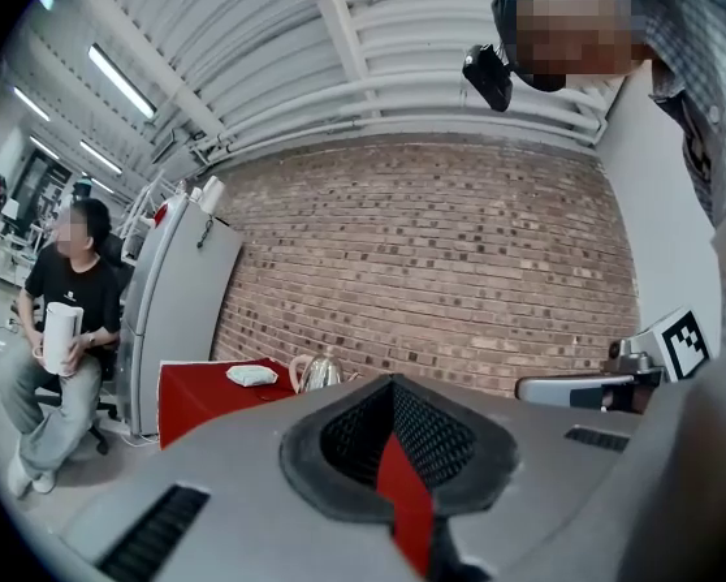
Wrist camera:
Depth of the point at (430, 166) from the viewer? 108.0 cm
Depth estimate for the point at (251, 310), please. 124.8 cm
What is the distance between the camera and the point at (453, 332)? 82.6 cm
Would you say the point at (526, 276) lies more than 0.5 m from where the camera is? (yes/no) yes
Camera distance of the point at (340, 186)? 126.4 cm
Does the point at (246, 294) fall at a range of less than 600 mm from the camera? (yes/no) no
